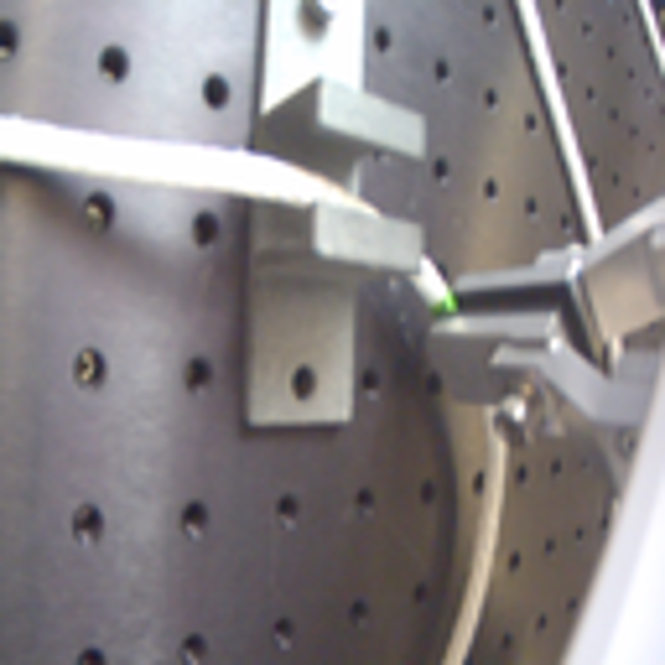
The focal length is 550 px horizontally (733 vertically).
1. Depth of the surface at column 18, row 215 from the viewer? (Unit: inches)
3.6 inches
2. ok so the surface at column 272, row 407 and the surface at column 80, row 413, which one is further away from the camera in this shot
the surface at column 272, row 407
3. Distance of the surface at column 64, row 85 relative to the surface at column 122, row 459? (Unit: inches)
2.3 inches
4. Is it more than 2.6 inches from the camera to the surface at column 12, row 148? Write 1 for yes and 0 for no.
1
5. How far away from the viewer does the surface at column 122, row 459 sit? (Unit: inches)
4.1 inches
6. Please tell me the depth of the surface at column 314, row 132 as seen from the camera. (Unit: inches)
4.1 inches
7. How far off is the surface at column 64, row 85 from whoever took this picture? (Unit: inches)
3.8 inches
